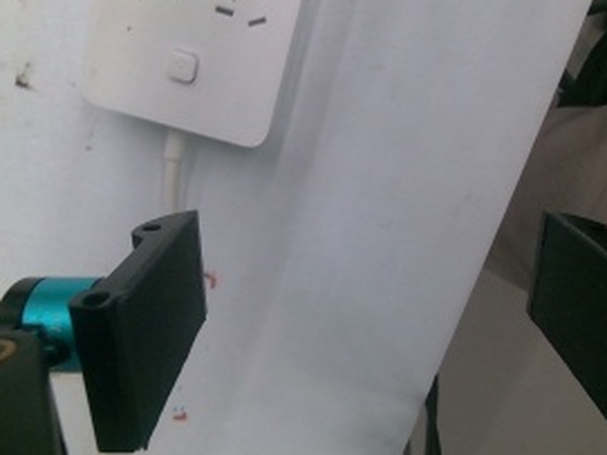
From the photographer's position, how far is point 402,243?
267 mm

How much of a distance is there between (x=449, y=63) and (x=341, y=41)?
0.054 m

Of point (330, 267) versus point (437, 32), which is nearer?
point (437, 32)

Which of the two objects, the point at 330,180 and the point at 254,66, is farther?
the point at 330,180

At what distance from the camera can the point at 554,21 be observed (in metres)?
0.231

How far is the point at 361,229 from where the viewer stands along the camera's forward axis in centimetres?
26.5

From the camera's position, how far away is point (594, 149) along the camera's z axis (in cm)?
37.6

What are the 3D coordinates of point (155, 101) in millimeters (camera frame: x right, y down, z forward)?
(-66, -56, 220)

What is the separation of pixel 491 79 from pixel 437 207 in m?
0.070

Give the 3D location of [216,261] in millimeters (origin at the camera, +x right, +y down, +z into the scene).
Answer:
(-48, 19, 273)

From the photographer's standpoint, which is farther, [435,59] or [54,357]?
[435,59]

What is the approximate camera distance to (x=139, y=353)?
0.081 m

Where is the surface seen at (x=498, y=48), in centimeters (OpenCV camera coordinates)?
(9.6, -8.8, 23.6)

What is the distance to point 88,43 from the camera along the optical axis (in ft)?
0.704

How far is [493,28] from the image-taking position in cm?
23.3

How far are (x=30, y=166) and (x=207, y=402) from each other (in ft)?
0.550

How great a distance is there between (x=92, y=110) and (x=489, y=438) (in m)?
1.089

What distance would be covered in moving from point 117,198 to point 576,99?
0.469 m

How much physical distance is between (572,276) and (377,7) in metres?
0.178

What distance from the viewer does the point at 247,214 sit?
0.870 ft

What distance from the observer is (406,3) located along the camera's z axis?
23.2cm

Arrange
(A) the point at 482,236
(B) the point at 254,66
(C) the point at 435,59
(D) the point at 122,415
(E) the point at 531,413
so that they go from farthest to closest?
(E) the point at 531,413 > (A) the point at 482,236 > (C) the point at 435,59 > (B) the point at 254,66 > (D) the point at 122,415

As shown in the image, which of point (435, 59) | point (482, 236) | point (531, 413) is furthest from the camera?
point (531, 413)
